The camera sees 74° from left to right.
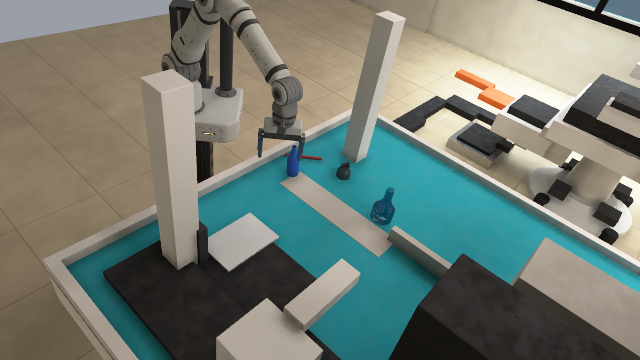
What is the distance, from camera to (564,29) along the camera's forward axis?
15.065 feet

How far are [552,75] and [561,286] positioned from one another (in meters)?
4.748

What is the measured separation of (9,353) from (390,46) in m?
1.987

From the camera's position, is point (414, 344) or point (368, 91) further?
point (368, 91)

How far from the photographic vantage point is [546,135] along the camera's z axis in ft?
9.075

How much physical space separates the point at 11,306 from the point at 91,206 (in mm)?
684

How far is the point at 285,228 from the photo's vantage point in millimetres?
1290

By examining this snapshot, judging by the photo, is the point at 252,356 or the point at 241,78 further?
the point at 241,78

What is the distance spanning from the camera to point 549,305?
0.861 meters

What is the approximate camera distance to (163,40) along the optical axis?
4.255m

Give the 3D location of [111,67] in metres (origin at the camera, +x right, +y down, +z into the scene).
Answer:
(-1.829, -0.987, 3.700)

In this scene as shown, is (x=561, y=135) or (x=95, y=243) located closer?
(x=95, y=243)

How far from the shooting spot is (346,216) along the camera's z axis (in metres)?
1.369

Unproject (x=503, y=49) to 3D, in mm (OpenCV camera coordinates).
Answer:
(2215, -1575, 5092)

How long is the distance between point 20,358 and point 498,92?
443.1 cm

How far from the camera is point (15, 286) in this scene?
202.9 centimetres

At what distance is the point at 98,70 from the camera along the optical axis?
11.906ft

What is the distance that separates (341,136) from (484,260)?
2.380ft

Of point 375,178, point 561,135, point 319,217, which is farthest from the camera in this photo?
point 561,135

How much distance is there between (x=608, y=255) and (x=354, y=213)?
867 millimetres

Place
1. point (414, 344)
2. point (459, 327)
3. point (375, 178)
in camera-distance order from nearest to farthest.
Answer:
point (459, 327), point (414, 344), point (375, 178)

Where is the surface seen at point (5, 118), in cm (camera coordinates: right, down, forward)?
(-220.4, -43.1, 295.6)

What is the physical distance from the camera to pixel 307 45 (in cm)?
472.3
